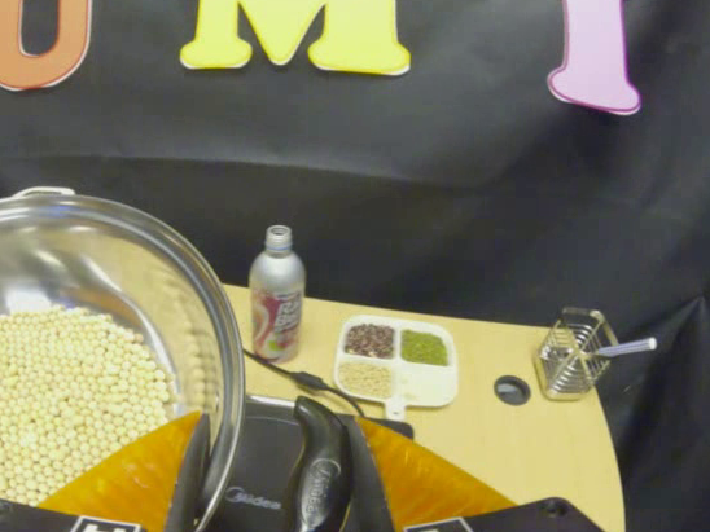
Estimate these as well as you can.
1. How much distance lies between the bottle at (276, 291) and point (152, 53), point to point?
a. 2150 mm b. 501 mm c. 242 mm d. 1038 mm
b
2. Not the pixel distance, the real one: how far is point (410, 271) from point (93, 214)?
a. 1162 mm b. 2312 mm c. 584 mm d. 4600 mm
c
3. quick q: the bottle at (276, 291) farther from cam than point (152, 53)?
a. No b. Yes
a
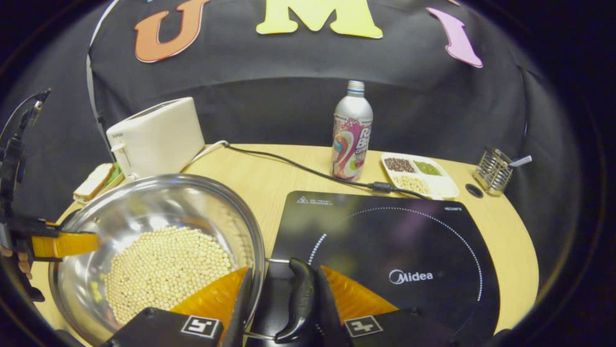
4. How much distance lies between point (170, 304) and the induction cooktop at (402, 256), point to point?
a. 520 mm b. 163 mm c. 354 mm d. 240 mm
d
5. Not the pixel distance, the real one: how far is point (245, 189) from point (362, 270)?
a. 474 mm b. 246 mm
b
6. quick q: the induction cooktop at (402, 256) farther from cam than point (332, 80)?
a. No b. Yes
a
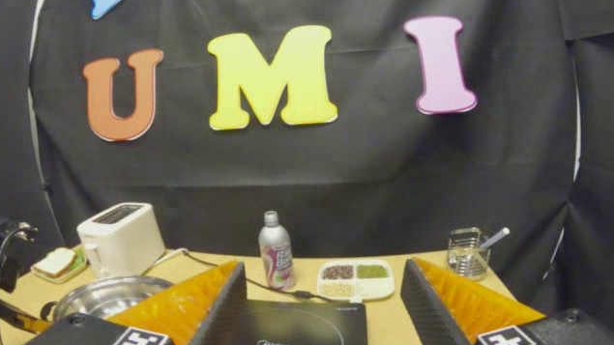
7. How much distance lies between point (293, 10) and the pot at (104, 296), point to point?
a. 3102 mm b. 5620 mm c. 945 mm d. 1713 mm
c
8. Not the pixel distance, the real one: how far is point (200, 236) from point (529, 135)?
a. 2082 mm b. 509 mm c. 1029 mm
c
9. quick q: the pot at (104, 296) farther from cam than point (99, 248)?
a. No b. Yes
a
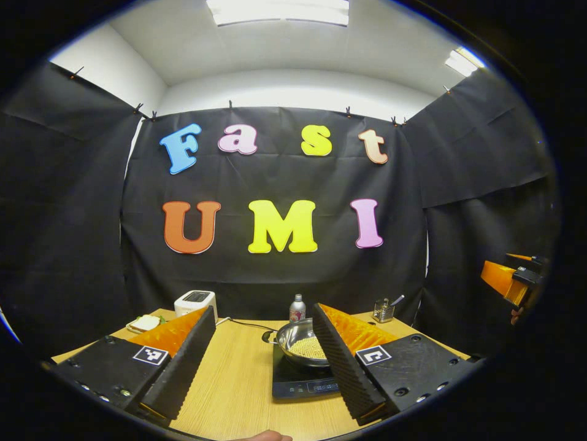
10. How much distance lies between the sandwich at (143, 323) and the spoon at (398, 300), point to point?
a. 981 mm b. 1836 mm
a
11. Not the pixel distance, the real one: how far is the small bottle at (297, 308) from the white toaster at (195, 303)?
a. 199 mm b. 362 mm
b
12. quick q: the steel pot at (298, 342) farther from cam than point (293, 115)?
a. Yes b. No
b
